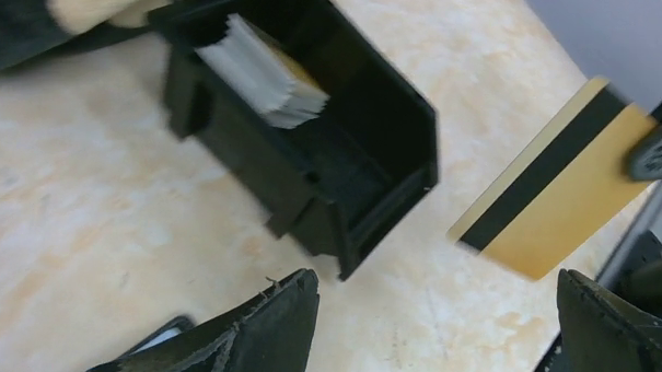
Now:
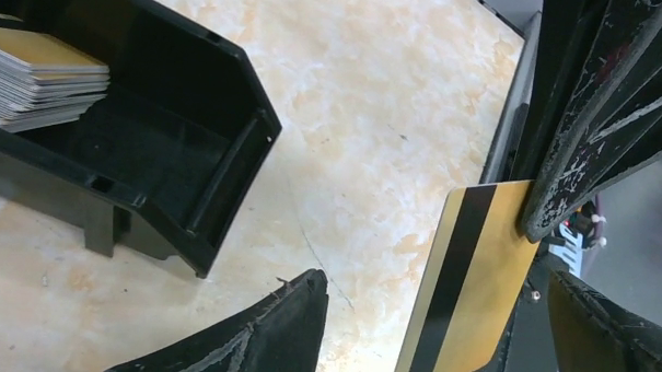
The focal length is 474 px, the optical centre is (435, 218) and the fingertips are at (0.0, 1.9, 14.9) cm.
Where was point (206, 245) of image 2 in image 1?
[355, 254]
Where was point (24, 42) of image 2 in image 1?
[288, 63]
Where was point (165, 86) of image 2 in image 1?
[362, 123]
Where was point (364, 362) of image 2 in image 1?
out of view
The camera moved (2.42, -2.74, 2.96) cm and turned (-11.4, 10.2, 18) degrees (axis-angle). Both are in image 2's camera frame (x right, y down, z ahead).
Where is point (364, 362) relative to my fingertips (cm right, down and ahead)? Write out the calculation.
Same point in image 1: out of view, so can't triangulate
Depth ≈ 32.2 cm
Right of the camera = (x - centre x) * depth / focal length = (364 - 435) * 32.2 / 474 = -4.8 cm
Down from the camera = (y - centre y) * depth / focal length = (362 - 218) * 32.2 / 474 = 9.8 cm
Offset = (right, down, depth) - fingertips = (-4.8, 9.8, 32.2) - (0.0, 1.9, 14.9) = (-4.8, 7.9, 17.3) cm
Between the fingers? no
